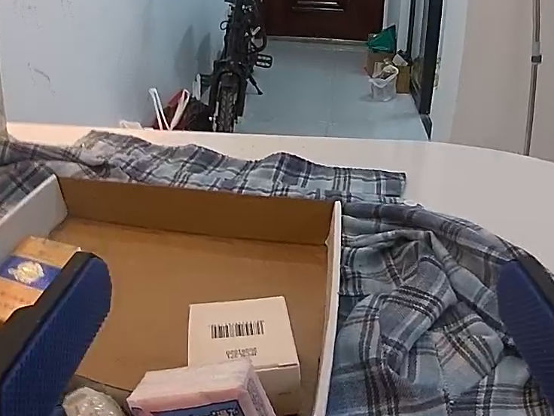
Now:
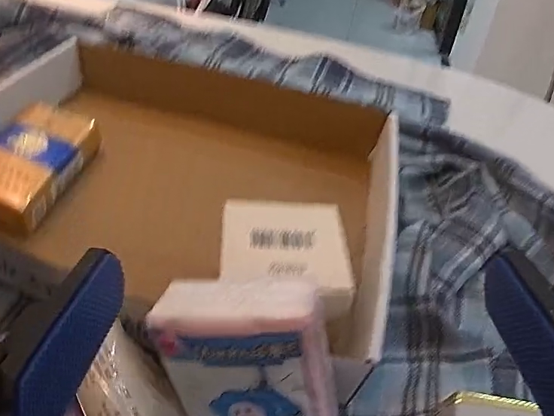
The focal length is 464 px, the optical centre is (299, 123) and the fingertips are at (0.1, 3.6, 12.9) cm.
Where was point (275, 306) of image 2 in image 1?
[216, 381]
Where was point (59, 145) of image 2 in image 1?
[52, 271]
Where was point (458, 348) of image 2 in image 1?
[414, 400]
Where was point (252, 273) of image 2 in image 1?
[213, 359]
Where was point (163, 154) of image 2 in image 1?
[142, 267]
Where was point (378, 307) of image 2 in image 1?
[321, 375]
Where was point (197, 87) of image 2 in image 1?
[166, 204]
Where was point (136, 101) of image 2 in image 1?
[114, 223]
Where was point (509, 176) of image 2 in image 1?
[455, 237]
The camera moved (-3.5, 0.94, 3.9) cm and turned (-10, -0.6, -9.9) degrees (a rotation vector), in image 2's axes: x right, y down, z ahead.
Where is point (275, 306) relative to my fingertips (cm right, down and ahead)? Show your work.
In image 1: (216, 381)
Lens distortion: too large to triangulate
Estimated depth: about 12.3 cm
Right of the camera: about -0.7 cm
Down from the camera: about 5.1 cm
From the fingertips = (right, down, depth) - fingertips = (-0.7, 5.1, 12.3) - (0.1, 3.6, 12.9) = (-0.8, 1.5, -0.6) cm
Between the fingers? maybe
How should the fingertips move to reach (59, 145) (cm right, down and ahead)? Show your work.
In image 1: (52, 271)
Lens distortion: too large to triangulate
Estimated depth: about 24.5 cm
Right of the camera: about -14.0 cm
Down from the camera: about 1.2 cm
From the fingertips = (right, down, depth) - fingertips = (-14.0, 1.2, 24.5) - (0.1, 3.6, 12.9) = (-14.1, -2.4, 11.6) cm
Between the fingers? no
